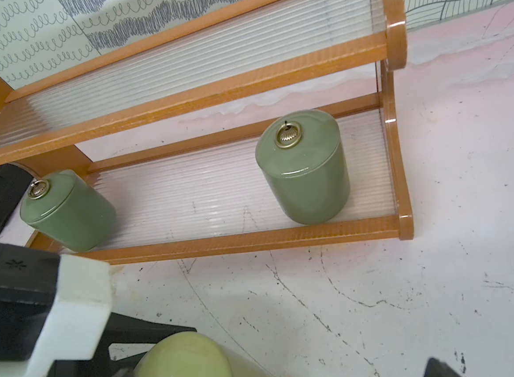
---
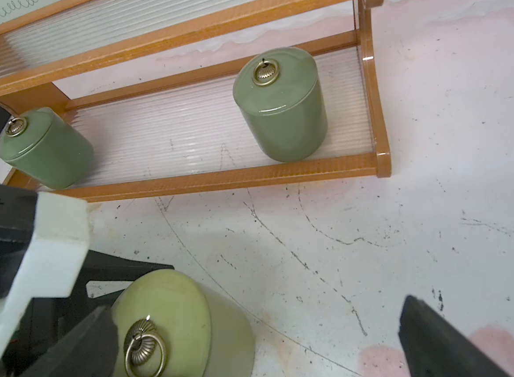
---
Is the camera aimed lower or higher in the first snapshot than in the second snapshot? higher
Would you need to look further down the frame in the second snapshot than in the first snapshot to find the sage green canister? no
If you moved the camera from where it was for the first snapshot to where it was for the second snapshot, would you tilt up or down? down
